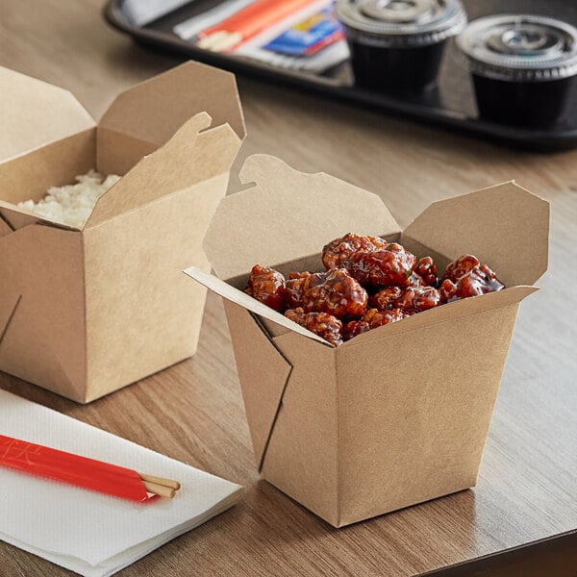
(1) Which is further off, the point at [498, 42] or the takeout container with chicken at [377, 375]?
Solution: I'd go with the point at [498, 42].
(2) Find the depth of the wooden chopstick at [160, 486].
Solution: Estimated at 71.8 centimetres.
(3) What's the straight distance from the point at [498, 42] over to the cardboard box lid flap at [288, 216]?
Solution: I'd say 35.2 centimetres.
(4) Depth-wise, which is further back, the point at [198, 382] or the point at [385, 288]?
Solution: My answer is the point at [198, 382].
(5) What depth does the camera see the cardboard box lid flap at [288, 216] at?
Solution: It's about 74.9 centimetres away.
(6) Distance from the point at [385, 288] to the wooden chopstick at [160, 486]?
Solution: It comes to 12.7 centimetres.
(7) What is the distance between the camera and the point at [517, 377]?
Solution: 80.7 centimetres, roughly.
